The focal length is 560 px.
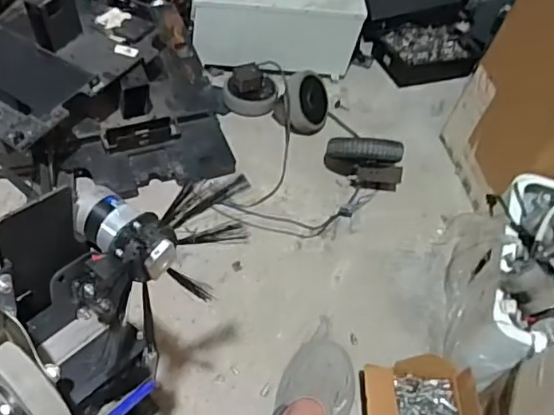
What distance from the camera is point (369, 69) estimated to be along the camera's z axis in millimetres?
1646

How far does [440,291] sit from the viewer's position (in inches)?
48.81

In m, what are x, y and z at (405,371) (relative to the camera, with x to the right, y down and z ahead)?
(0.218, 0.302, 1.064)

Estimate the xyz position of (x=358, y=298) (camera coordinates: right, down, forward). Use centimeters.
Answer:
(15.2, 19.3, 119.9)

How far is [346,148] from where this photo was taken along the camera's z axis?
1.325 m

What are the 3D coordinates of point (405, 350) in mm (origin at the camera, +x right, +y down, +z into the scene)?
(231, 281, 1132)

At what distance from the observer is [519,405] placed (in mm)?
893

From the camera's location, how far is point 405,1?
1.655 meters

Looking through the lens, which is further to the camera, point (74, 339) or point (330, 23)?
point (330, 23)

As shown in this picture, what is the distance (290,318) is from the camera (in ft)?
3.717

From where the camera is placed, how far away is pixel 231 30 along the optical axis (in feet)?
4.915

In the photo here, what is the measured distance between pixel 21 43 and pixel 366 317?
39.23 inches

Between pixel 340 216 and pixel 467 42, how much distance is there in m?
0.671

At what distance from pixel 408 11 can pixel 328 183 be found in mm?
573

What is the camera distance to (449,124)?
4.919 ft

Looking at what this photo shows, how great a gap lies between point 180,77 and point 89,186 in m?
0.357

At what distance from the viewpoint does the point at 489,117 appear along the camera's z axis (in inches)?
52.43

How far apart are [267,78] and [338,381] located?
83.0cm

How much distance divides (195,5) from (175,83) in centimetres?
26.8
